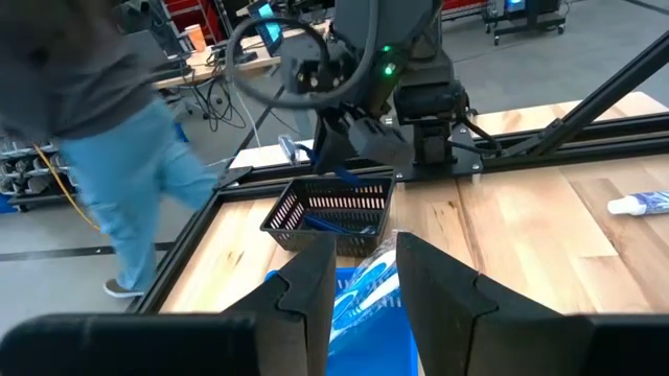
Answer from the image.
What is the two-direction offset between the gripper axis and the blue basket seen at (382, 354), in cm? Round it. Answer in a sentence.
It's 3 centimeters right and 20 centimeters down in the gripper's frame.
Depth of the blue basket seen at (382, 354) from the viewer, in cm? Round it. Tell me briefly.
32 centimeters, roughly.
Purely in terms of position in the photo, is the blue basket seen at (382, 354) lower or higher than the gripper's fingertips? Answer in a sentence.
In the photo, the blue basket seen at (382, 354) appears lower than the gripper's fingertips.
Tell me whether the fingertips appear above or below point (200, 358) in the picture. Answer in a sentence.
In the picture, the fingertips are above point (200, 358).
